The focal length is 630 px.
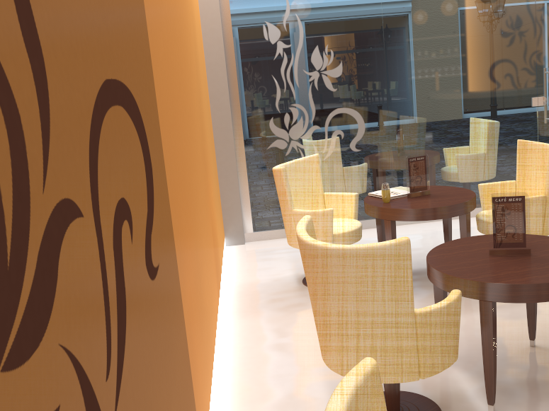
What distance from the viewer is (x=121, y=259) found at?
4.88 feet

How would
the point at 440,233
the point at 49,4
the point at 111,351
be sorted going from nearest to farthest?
1. the point at 49,4
2. the point at 111,351
3. the point at 440,233

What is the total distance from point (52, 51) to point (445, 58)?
5.93 metres

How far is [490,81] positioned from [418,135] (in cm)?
95

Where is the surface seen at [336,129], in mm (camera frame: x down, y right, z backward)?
(-802, 647, -6540)

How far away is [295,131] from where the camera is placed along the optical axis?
21.4ft

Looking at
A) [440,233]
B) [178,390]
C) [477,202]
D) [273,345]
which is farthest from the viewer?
[477,202]

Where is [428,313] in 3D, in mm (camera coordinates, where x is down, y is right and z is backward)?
(461, 658, -2656)

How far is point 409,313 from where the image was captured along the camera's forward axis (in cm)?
262

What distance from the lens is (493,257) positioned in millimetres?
3244

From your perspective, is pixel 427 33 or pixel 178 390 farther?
pixel 427 33

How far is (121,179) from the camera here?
5.18ft

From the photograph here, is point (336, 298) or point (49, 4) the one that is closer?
point (49, 4)

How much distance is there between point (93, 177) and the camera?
51.0 inches

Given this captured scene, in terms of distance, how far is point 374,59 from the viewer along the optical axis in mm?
6419

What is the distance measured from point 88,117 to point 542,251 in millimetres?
2682

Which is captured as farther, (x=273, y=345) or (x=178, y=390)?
(x=273, y=345)

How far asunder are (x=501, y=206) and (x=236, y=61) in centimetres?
381

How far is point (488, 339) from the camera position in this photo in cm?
296

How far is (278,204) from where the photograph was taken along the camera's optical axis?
6664 mm

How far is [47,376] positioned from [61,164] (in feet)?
1.17

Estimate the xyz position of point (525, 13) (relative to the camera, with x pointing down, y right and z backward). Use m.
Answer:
(-2.01, 2.64, -6.41)

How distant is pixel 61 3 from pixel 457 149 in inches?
235
